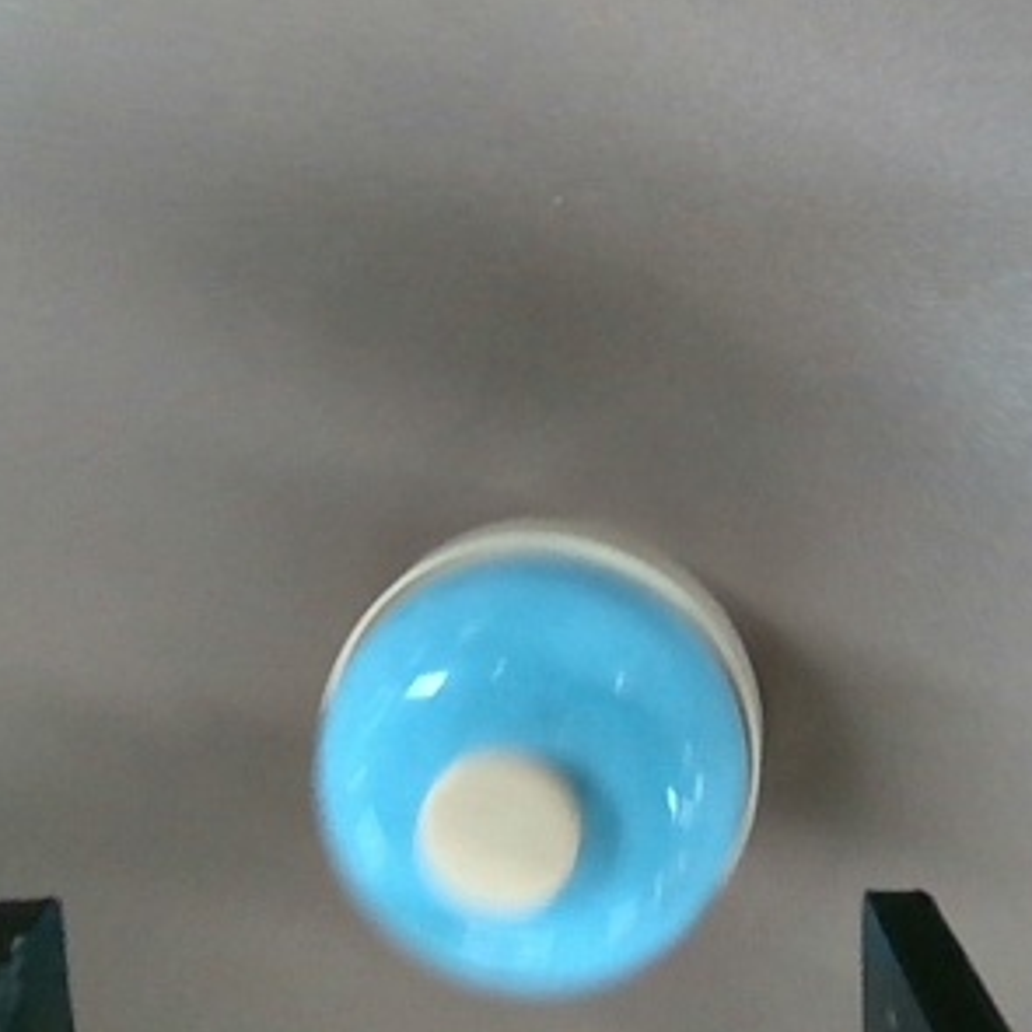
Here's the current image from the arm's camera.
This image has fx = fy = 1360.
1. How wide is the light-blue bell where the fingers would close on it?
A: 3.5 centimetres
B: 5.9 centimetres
B
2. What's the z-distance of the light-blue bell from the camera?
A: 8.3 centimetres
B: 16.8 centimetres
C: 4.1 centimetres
B
